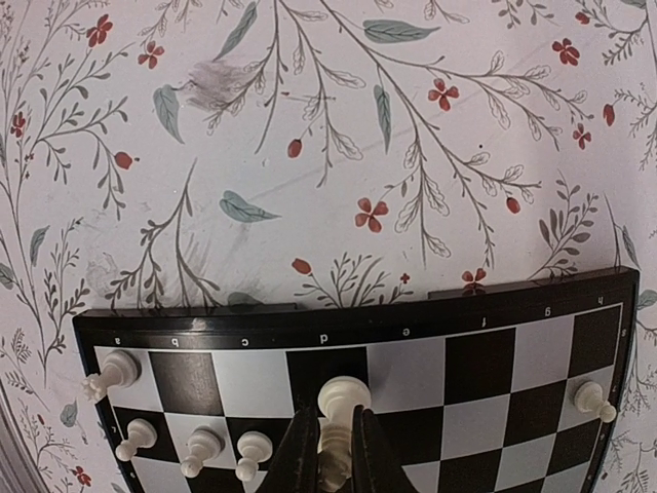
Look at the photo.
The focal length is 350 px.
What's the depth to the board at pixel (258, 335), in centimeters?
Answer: 13.2 centimeters.
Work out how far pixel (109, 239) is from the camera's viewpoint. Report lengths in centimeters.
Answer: 14.8 centimeters.
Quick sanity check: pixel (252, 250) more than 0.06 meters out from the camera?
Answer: Yes.
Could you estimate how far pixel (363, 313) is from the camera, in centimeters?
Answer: 13.0 centimeters.
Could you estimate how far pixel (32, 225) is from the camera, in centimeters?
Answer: 14.9 centimeters.
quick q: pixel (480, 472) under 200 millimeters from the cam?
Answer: Yes.
